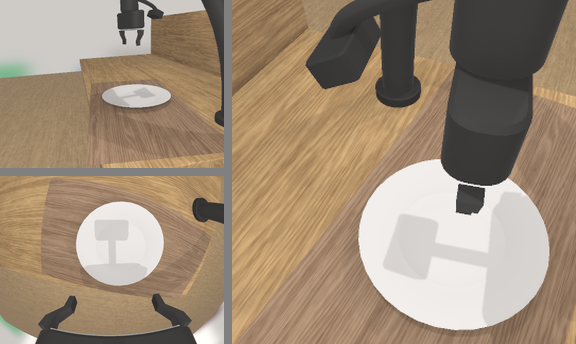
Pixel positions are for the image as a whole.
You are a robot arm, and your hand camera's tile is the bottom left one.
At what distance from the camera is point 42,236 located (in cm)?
29.0

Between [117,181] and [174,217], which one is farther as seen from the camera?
[174,217]

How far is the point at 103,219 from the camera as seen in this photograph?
0.882 feet

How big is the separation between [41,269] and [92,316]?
170.3cm

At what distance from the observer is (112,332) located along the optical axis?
204.1cm

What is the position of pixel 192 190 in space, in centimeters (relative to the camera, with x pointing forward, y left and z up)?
(22.7, -27.5, 23.7)

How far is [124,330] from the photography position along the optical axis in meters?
2.02

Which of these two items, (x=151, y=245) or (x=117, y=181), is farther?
(x=151, y=245)

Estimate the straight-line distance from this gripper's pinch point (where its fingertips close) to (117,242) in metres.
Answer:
0.20

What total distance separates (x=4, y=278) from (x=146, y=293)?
2628mm

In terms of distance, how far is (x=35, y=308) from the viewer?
171.4 cm

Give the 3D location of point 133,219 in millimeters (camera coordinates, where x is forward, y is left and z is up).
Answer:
(272, -59, 112)

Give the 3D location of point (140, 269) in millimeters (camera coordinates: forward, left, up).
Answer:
(337, -93, -32)

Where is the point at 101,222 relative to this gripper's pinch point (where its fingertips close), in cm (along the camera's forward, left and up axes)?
(14.4, 3.1, 15.5)

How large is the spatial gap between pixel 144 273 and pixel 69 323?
2288mm

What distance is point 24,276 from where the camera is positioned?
1.34 meters

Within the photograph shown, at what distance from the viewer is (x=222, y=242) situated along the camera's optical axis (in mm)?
1143

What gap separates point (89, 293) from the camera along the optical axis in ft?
4.82

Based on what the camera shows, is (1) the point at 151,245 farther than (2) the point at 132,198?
Yes

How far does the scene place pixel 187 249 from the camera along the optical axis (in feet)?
1.05

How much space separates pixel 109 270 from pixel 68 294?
1.43 metres

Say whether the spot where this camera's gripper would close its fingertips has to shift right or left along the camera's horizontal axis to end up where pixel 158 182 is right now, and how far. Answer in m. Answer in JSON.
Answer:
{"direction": "right", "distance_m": 0.133}

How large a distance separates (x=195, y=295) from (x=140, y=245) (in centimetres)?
228.8

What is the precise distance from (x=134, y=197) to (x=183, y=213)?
17.7 cm
